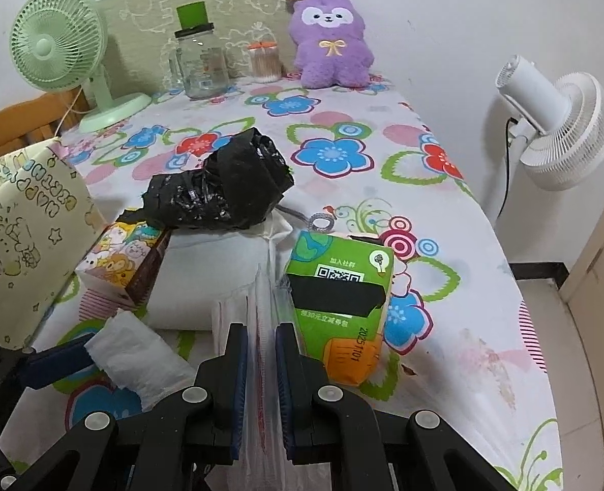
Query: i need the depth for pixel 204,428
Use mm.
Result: Around 67 mm.
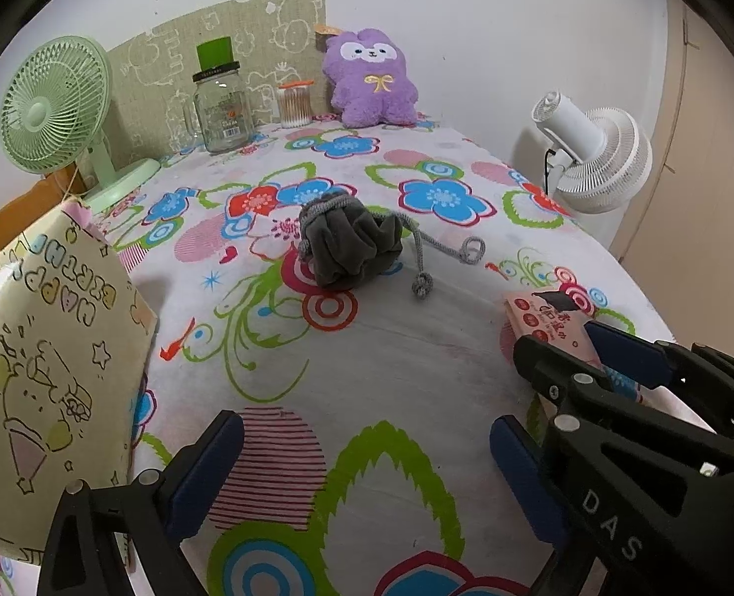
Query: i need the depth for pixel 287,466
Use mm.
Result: Around 106 mm.
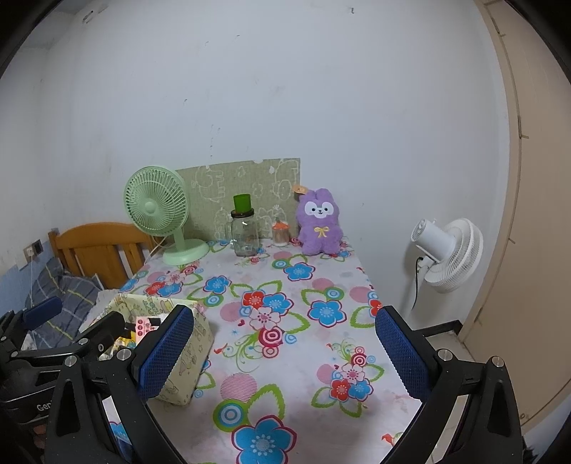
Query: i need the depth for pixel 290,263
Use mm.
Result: Around 637 mm.
